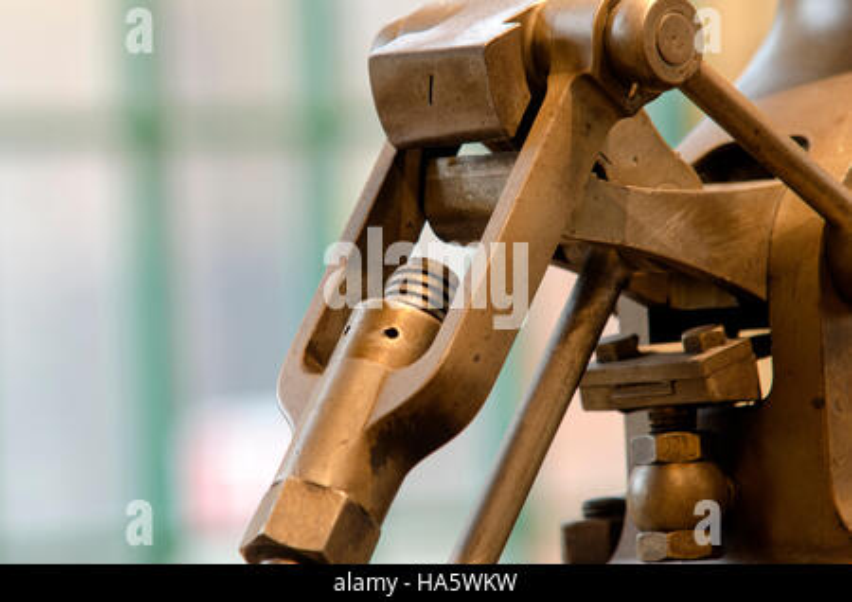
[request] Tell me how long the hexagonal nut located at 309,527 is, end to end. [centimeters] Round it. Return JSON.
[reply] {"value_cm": 4}
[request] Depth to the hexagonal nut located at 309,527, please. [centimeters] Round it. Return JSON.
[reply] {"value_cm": 73}
